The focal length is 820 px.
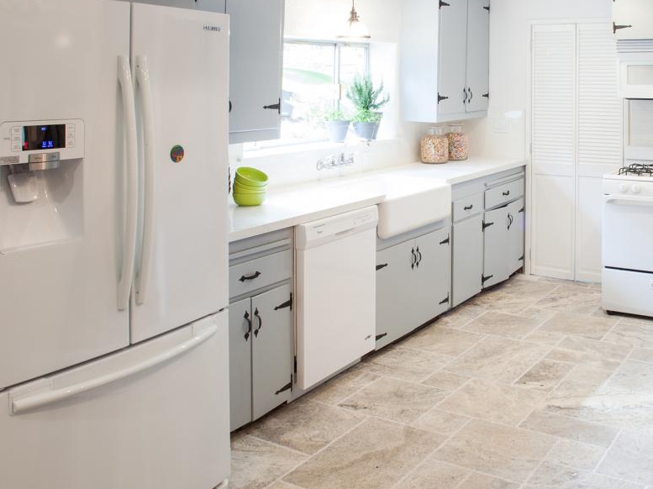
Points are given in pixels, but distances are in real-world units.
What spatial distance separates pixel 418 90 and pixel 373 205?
1.67 meters

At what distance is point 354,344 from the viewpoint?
4.25 meters

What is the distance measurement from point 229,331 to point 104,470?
3.06 ft

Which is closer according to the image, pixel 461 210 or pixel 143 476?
pixel 143 476

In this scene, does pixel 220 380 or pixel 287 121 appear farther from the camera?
pixel 287 121

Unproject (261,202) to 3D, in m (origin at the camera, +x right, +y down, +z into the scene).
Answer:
(-0.31, -0.21, 4.03)

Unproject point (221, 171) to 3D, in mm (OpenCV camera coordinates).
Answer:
(-364, -256, 2902)

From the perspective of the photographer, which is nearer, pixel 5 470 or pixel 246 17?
pixel 5 470

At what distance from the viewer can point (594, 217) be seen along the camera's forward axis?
602cm

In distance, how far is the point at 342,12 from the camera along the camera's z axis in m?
5.14

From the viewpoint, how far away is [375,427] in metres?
3.66

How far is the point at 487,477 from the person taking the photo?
3.18 meters

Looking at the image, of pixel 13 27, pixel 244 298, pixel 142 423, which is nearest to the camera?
pixel 13 27

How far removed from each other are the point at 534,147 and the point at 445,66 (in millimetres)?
1076

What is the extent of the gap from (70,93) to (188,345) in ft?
3.07

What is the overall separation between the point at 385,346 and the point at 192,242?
2.15 m

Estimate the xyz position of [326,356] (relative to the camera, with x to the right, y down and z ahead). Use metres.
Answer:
(0.00, 0.55, 4.04)

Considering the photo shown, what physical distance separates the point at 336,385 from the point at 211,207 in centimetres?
162

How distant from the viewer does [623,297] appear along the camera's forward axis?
5.20 m

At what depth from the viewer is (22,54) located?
2198 millimetres

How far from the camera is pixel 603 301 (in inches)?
208

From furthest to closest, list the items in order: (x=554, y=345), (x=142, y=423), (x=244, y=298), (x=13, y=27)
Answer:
(x=554, y=345) > (x=244, y=298) > (x=142, y=423) > (x=13, y=27)

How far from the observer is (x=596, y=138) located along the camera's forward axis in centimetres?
592
